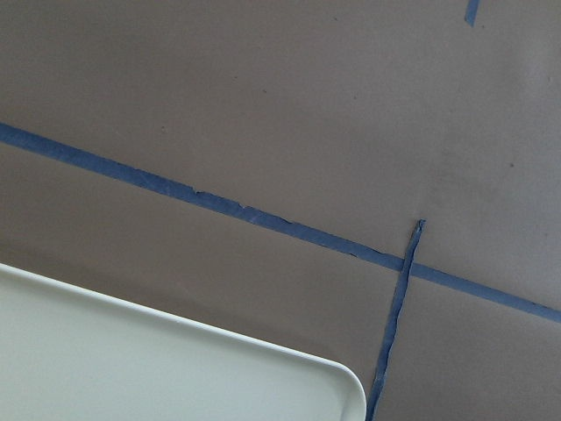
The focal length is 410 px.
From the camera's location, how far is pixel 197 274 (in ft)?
0.831

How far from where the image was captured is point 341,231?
28.8 cm

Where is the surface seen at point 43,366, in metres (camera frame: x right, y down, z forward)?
(-0.130, 0.084, 0.221)

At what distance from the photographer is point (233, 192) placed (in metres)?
0.263

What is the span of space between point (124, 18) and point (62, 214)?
12.1cm

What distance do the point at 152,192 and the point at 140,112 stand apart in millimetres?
48

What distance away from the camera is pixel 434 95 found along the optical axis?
0.318 metres

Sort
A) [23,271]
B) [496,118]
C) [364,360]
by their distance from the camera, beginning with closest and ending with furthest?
[23,271] → [364,360] → [496,118]

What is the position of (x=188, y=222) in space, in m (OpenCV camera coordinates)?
(-0.058, 0.006, 0.252)

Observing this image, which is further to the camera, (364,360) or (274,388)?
(364,360)

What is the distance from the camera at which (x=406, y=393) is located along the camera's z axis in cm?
30.3

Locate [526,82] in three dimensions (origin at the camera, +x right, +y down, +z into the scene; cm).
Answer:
(21.3, -11.4, 35.2)

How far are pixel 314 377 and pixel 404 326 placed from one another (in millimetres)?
80

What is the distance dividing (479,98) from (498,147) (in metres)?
0.044

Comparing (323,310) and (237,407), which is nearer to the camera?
(237,407)

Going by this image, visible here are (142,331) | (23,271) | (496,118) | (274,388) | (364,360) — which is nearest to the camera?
(23,271)

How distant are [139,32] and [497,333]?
0.347 meters

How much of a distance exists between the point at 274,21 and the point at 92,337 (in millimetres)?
229

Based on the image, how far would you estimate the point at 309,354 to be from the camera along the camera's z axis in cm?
26.9

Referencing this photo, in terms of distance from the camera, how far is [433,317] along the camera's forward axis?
31.3 cm

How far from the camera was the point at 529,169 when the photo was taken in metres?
0.351

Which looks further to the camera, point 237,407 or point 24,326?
point 237,407

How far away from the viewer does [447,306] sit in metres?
0.318
